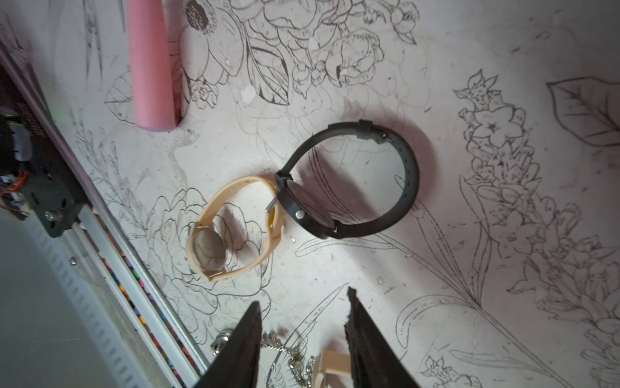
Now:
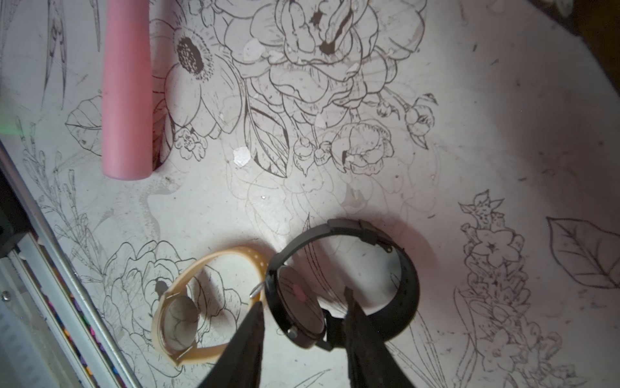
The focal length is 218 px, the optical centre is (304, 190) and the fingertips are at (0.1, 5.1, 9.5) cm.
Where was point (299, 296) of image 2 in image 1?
[307, 200]
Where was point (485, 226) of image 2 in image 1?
[482, 107]
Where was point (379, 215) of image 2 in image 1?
[377, 119]
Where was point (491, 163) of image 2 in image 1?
[481, 42]
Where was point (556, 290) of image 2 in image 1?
[567, 158]
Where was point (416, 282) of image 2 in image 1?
[414, 165]
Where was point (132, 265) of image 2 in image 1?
[167, 216]
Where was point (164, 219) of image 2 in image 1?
[189, 168]
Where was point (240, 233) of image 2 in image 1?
[254, 166]
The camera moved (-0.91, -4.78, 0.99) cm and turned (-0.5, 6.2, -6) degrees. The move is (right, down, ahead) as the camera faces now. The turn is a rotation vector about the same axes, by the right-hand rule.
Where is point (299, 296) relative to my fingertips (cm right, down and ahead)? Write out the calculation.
Match in image 1: (307, 200)
Lens distortion: small
With the camera's turn undone = (307, 200) rotated by (0.5, -6.2, 6) degrees = (282, 197)
Parallax in y = 197 - 296 = -99 px
Pixels from centre = 197 - 190 = 7 px
Depth = (focal length × move down - pixels from centre × move ahead) / parallax = (218 × (-4.78) - 7 × 0.99) / (-99) = (-1042.04 - 6.93) / (-99) = -1048.97 / (-99) = 10.6 cm
Right of the camera ≈ -0.2 cm
Down from the camera ≈ 4.8 cm
Offset = (right, down, depth) - fingertips = (-0.2, 4.8, 10.6) - (0.1, 5.1, 9.5) = (-0.3, -0.3, 1.1) cm
Would closing now pinch that exact spot? maybe
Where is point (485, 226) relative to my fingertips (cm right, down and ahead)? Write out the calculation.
Match in image 1: (482, 107)
Lens distortion: small, but non-square pixels can throw off triangulation
Estimated depth ≈ 11.0 cm
Right of the camera = (x - centre x) × depth / focal length = (485 - 304) × 11.0 / 218 = 9.1 cm
Down from the camera = (y - centre y) × depth / focal length = (226 - 190) × 11.0 / 218 = 1.8 cm
Offset = (right, down, depth) - fingertips = (9.1, 1.8, 11.0) - (0.1, 5.1, 9.5) = (9.0, -3.3, 1.5) cm
Would closing now pinch that exact spot? no
